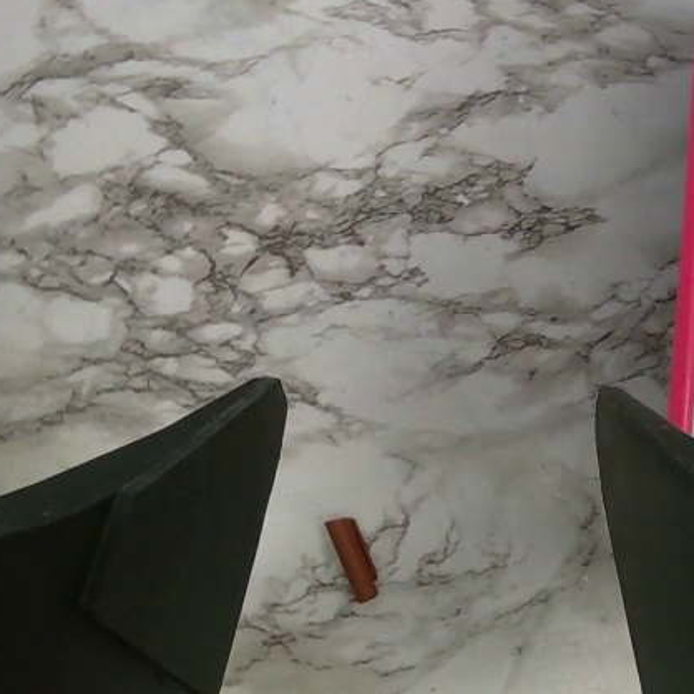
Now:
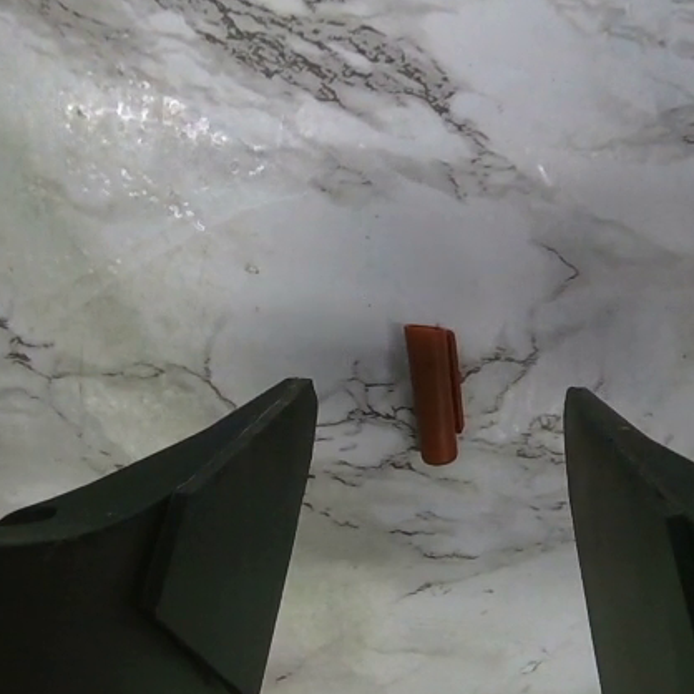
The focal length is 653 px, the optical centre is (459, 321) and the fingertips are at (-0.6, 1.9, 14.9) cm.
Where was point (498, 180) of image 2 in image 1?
[355, 428]
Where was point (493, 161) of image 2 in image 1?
[349, 420]
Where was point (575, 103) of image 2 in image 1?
[382, 378]
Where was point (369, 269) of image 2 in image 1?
[296, 500]
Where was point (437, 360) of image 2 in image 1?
[348, 537]
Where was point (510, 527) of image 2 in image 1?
[430, 637]
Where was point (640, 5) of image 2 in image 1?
[400, 322]
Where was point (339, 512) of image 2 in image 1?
[317, 659]
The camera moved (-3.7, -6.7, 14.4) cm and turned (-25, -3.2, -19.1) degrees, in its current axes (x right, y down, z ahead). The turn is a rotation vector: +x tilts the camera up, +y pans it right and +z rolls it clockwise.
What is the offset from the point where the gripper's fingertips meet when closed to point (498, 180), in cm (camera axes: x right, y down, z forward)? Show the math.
Same point in image 1: (355, 428)
Lens distortion: small
Without the rotation = (355, 428) rotated by (25, 3.2, 19.1) degrees = (408, 107)
Shift in x = 408 - 498 = -90 px
Pixels from centre = 408 - 459 = -51 px
Depth = (focal length * move right - pixels from centre * move ahead) / shift = (653 * (-3.7) - (-51) * 14.4) / (-90) = (-2416.1 - (-734.4)) / (-90) = -1681.7 / (-90) = 18.7 cm
Right of the camera = (x - centre x) * depth / focal length = (498 - 459) * 18.7 / 653 = 1.1 cm
Down from the camera = (y - centre y) * depth / focal length = (180 - 321) * 18.7 / 653 = -4.0 cm
Offset = (right, down, depth) - fingertips = (1.1, -4.0, 18.7) - (-0.6, 1.9, 14.9) = (1.7, -5.9, 3.8) cm
Would the fingertips close on that exact spot? no
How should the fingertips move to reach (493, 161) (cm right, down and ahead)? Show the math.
Same point in image 1: (349, 420)
Lens distortion: small
Without the rotation = (349, 420) rotated by (25, 3.2, 19.1) degrees = (404, 97)
Shift in x = 404 - 493 = -89 px
Pixels from centre = 404 - 459 = -55 px
Depth = (focal length * move right - pixels from centre * move ahead) / shift = (653 * (-3.7) - (-55) * 14.4) / (-89) = (-2416.1 - (-792)) / (-89) = -1624.1 / (-89) = 18.2 cm
Right of the camera = (x - centre x) * depth / focal length = (493 - 459) * 18.2 / 653 = 0.9 cm
Down from the camera = (y - centre y) * depth / focal length = (161 - 321) * 18.2 / 653 = -4.5 cm
Offset = (right, down, depth) - fingertips = (0.9, -4.5, 18.2) - (-0.6, 1.9, 14.9) = (1.5, -6.4, 3.3) cm
Would the fingertips close on that exact spot? no
